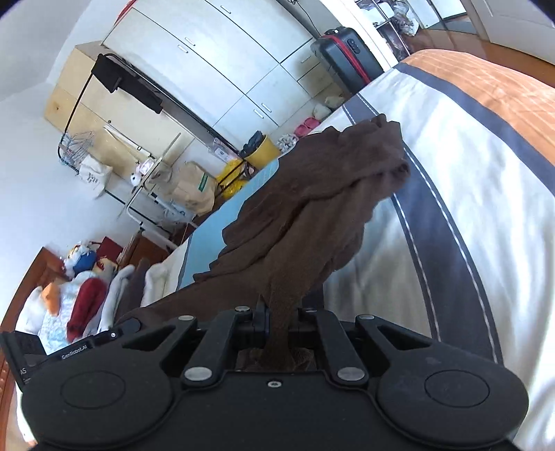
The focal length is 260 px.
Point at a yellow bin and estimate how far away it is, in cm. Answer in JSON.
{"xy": [266, 152], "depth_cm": 166.2}
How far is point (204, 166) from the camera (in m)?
2.104
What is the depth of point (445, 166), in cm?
27.8
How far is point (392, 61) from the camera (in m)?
1.027
